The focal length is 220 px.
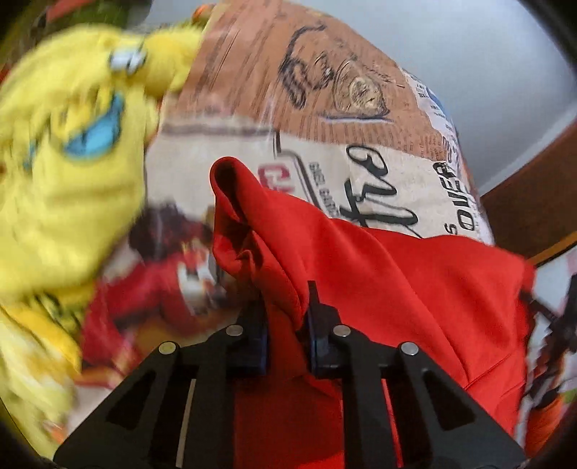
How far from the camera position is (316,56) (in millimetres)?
241

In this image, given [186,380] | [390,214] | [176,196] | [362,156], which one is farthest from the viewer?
[362,156]

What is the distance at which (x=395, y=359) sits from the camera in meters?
0.063

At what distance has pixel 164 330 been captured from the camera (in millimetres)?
129

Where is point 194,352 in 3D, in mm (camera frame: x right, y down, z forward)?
(-35, 44, 67)

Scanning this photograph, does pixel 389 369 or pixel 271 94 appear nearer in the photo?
pixel 389 369

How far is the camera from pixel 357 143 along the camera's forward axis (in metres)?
0.273

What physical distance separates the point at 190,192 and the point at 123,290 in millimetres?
106

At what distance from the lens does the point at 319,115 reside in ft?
0.923

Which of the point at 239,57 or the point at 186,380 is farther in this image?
the point at 239,57

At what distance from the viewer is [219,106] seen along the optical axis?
0.721 ft

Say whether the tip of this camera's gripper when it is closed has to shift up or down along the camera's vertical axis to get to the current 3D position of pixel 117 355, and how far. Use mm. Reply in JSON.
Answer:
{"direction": "down", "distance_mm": 54}

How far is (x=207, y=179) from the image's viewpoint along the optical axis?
0.199 metres

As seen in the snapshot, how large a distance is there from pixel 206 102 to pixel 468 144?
183.4 cm

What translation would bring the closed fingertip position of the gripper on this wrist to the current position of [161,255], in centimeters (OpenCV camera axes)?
(-10.4, -1.6, 2.7)

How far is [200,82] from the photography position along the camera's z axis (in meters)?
0.197

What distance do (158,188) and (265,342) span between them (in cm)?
17.1

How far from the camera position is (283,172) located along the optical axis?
0.801 feet

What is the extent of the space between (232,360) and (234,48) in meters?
0.288

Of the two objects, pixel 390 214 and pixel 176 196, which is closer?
pixel 176 196

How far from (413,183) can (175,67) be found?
0.317 metres

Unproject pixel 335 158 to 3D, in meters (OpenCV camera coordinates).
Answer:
(0.057, -0.093, 0.264)

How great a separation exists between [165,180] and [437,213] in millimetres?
293

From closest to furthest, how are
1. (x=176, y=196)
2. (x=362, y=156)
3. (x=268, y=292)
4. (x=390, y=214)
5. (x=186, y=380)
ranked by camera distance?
(x=186, y=380)
(x=268, y=292)
(x=176, y=196)
(x=390, y=214)
(x=362, y=156)

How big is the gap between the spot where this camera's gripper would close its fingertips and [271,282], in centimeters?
4.1

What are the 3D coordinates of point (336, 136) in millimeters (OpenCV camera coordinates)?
(63, -131, 279)

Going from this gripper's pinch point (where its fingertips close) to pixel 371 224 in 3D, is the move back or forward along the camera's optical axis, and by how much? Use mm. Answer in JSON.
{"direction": "forward", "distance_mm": 91}
